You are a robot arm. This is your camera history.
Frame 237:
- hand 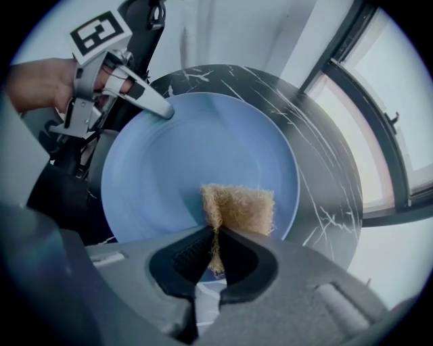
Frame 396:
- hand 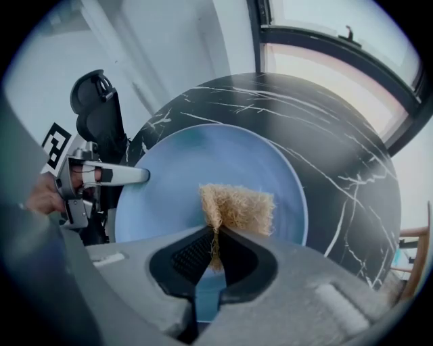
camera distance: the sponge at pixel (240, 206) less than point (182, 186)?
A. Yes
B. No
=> A
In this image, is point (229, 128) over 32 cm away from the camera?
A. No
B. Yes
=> A
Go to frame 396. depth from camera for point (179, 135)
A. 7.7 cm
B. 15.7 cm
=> B
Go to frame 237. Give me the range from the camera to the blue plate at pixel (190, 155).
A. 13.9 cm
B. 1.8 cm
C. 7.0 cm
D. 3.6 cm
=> A
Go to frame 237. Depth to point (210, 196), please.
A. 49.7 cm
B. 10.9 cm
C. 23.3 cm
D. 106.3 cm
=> B
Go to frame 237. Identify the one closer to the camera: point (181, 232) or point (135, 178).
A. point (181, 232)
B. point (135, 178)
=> A
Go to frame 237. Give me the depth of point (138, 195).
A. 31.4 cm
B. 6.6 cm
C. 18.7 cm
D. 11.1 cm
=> D
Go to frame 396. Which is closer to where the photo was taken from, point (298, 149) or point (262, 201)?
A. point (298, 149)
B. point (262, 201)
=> B
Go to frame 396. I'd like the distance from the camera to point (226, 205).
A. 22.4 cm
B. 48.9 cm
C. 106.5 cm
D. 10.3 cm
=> D
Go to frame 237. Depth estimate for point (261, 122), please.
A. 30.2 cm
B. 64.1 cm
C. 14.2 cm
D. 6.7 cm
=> C
